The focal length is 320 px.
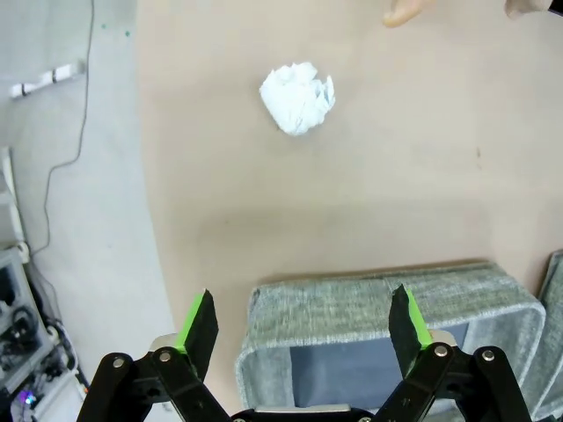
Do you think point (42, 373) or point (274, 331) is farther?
point (42, 373)

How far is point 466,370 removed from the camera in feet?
0.282

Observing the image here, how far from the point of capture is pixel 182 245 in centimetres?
30.0

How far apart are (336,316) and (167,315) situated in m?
1.297

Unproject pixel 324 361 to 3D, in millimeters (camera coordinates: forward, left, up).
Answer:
(323, -43, -159)

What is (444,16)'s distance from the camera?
23.0 centimetres

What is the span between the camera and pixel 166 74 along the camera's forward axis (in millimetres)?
257

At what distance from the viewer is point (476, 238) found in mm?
285

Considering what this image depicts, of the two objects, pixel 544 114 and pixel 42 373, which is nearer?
pixel 544 114

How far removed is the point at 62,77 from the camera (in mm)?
1045

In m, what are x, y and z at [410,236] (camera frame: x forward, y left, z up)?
(0.288, -0.120, -0.020)

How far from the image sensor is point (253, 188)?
0.283m

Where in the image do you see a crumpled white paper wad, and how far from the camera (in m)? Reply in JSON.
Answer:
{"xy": [298, 97], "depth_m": 0.229}

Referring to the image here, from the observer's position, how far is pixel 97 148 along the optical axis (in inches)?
45.50

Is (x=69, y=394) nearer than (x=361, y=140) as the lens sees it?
No

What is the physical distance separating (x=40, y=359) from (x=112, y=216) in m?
0.959

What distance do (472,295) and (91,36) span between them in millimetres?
1511

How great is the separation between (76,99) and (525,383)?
1.630 metres
